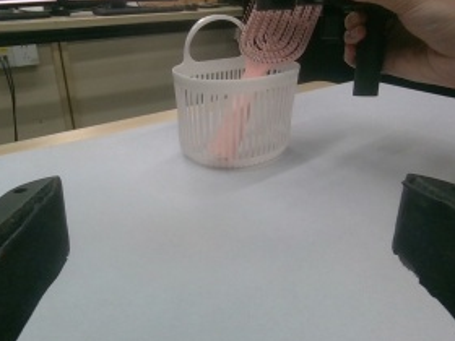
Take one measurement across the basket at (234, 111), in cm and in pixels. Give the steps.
Physical span ≈ 12.2 cm
Opposite edges: (174, 85), (293, 101)
Span in pixels = √((293 − 174)² + (101 − 85)²) = 120 px
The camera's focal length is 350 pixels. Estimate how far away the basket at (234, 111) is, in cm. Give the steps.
Distance = focal length × physical span ÷ span in pixels = 350 × 12.2 ÷ 120 = 35.6 cm
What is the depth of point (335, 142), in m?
0.422
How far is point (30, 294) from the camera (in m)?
0.077
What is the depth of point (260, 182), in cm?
33.8
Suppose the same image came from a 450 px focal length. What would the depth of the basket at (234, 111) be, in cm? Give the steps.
Distance = focal length × physical span ÷ span in pixels = 450 × 12.2 ÷ 120 = 45.8 cm
